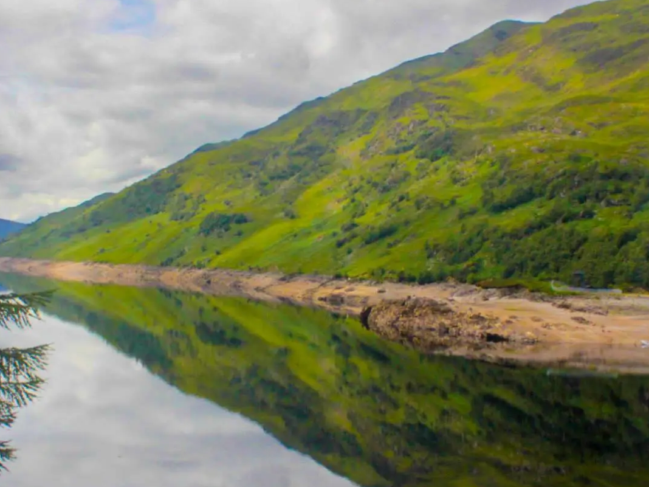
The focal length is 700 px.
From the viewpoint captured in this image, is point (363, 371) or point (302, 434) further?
point (363, 371)

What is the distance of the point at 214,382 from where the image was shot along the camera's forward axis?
73028 millimetres

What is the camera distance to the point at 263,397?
65896mm

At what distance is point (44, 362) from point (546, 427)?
39.8 metres

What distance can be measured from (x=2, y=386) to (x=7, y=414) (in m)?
1.12

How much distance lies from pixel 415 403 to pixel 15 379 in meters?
44.4

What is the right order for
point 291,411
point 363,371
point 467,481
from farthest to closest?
point 363,371 → point 291,411 → point 467,481

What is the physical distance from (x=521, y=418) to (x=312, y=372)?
28658mm

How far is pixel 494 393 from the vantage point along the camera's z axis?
205 feet

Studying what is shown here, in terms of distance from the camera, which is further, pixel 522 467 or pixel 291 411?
pixel 291 411

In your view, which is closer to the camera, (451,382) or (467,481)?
(467,481)

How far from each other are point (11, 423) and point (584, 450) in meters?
36.5

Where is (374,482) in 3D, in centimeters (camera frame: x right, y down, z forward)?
(287, 1386, 4003)

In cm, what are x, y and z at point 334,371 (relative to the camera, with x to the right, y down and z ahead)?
(111, 1412, 7655)

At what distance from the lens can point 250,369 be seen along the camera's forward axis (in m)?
79.3

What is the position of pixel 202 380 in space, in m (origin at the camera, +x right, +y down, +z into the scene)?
(-12.96, 14.63, 74.03)

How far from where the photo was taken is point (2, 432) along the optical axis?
4881 cm

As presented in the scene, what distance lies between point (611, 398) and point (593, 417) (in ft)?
24.8

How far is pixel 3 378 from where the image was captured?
1980 cm

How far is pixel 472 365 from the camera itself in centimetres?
7701

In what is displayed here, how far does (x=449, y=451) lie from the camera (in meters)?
45.5

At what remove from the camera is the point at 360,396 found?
64.0 metres

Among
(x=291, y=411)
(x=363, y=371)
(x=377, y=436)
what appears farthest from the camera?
(x=363, y=371)
